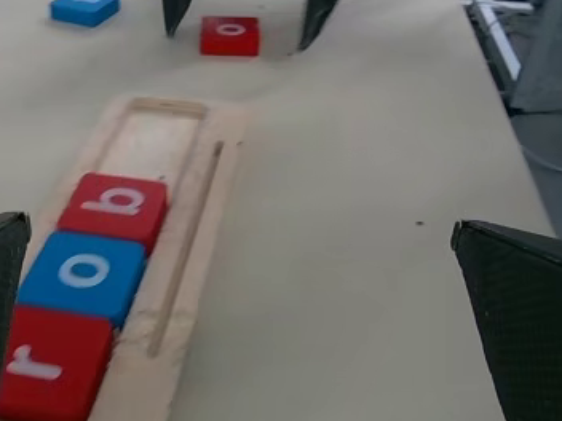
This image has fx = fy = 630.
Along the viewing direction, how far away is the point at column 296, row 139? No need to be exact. 28 centimeters.
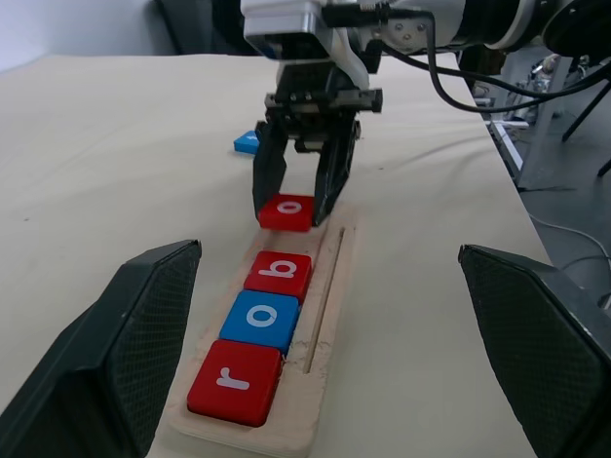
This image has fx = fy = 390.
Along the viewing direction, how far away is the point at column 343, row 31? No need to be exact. 22 centimeters.
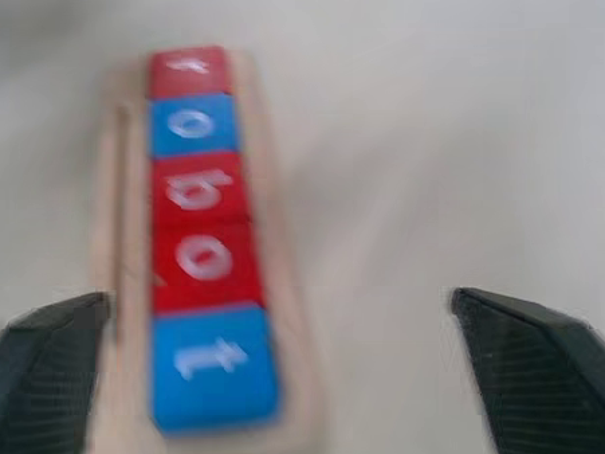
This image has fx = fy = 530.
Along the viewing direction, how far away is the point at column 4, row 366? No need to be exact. 6 centimeters.
